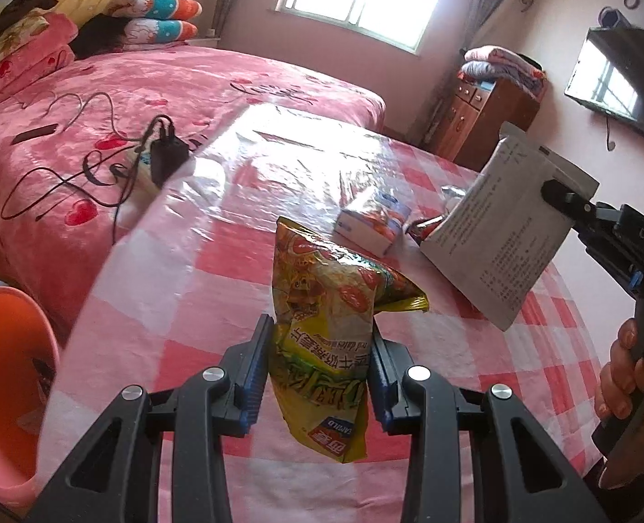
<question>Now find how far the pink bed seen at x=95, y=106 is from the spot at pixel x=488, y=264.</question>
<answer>0.934 m.</answer>
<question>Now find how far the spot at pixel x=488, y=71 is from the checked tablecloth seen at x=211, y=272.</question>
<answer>1.679 m.</answer>
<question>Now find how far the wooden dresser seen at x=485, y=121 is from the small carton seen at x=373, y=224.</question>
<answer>1.512 m.</answer>
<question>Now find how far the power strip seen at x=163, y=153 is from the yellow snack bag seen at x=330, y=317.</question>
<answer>0.319 m.</answer>
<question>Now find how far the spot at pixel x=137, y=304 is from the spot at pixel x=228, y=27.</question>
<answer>3.158 m.</answer>
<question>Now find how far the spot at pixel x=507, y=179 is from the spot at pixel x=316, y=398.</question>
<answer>0.191 m.</answer>
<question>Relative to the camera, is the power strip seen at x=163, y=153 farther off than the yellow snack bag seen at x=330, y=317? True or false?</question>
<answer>True.</answer>
